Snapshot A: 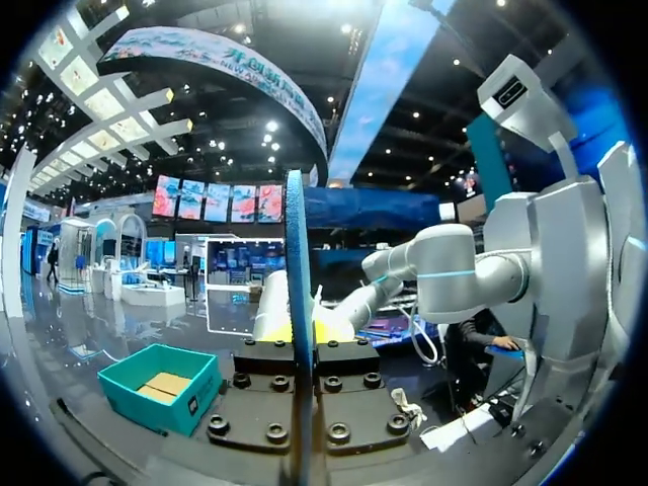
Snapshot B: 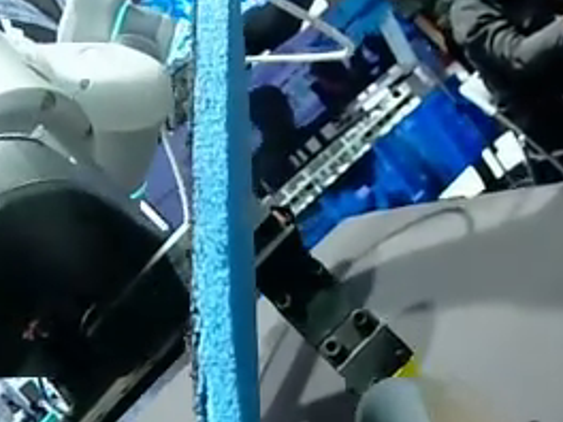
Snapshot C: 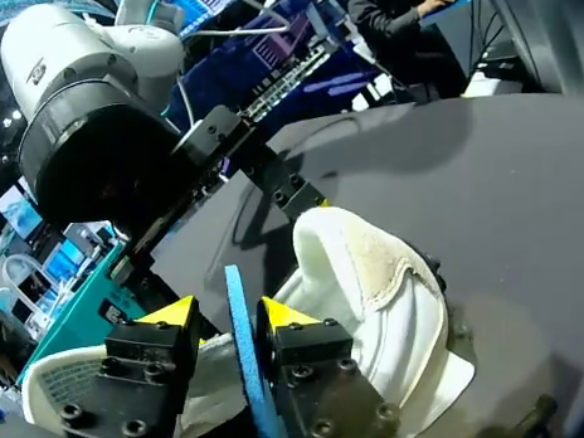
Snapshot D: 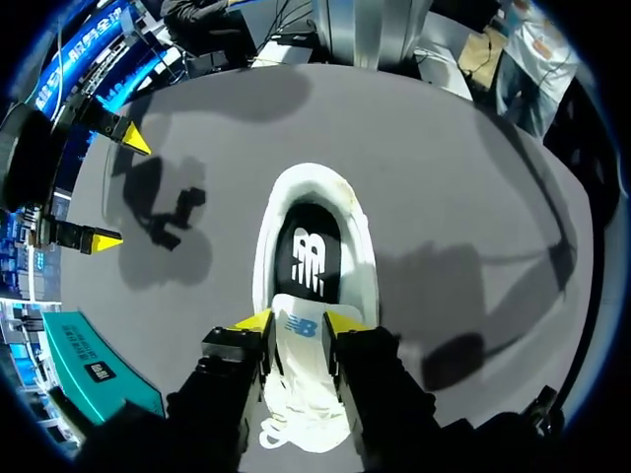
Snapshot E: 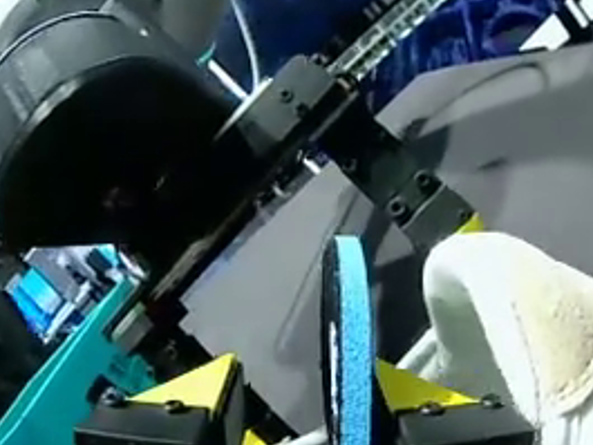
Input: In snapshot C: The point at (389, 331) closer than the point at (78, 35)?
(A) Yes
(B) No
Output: A
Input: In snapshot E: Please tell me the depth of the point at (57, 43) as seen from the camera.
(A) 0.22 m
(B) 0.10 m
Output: B
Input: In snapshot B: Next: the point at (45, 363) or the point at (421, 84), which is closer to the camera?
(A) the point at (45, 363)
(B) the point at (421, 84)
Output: A
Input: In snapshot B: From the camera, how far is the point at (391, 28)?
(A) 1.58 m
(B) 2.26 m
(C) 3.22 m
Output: B
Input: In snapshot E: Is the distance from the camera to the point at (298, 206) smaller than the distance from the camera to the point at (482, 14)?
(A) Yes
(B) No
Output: A
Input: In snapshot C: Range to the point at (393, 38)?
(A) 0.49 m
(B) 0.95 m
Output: B
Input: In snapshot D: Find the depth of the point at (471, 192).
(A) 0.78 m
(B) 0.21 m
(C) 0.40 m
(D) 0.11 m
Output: B
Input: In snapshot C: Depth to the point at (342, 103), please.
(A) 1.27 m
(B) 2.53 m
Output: B
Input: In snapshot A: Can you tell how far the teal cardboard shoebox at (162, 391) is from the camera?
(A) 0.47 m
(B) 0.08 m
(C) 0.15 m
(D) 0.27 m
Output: A
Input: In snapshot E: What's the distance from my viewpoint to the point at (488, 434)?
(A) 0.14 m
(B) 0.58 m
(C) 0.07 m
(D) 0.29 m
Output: C
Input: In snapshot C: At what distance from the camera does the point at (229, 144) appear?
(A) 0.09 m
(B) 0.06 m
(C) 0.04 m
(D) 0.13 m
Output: D
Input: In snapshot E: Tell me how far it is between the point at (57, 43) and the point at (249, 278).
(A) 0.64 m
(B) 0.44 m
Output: A
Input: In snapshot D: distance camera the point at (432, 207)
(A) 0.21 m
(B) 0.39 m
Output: A
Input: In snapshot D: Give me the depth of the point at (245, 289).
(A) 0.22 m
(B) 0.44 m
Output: A
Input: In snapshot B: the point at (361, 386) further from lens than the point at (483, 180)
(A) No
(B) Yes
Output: A
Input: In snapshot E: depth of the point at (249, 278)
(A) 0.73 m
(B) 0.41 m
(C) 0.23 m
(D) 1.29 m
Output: A
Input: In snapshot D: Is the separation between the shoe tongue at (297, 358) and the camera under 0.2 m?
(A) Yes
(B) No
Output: A
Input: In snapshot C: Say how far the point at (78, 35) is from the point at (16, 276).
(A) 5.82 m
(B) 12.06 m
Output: A
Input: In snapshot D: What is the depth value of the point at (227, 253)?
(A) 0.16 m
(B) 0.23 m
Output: B
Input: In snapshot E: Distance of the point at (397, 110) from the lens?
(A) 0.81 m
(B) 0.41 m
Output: A
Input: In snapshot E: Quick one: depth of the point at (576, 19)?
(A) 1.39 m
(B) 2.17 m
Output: B
